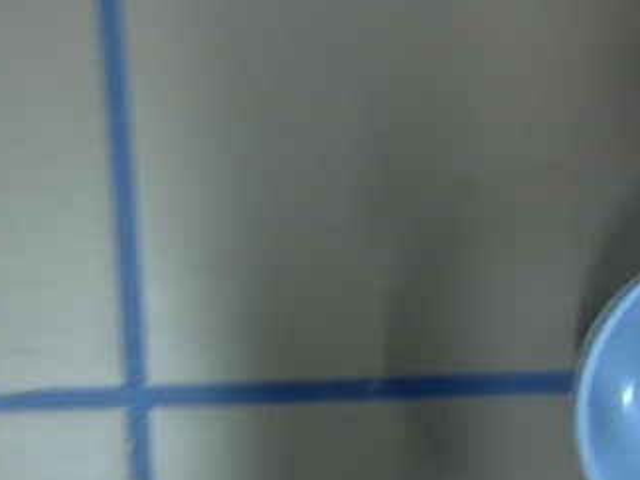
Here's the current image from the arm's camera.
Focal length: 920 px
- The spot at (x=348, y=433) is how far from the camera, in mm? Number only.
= 401
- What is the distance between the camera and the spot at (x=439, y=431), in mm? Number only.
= 403
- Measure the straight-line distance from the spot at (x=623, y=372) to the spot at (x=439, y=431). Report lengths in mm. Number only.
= 81
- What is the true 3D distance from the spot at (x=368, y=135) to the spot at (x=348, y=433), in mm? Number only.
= 129
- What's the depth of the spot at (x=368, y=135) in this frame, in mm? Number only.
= 389
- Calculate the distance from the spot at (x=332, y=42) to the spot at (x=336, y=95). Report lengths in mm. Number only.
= 22
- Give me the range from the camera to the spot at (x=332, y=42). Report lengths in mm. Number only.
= 385
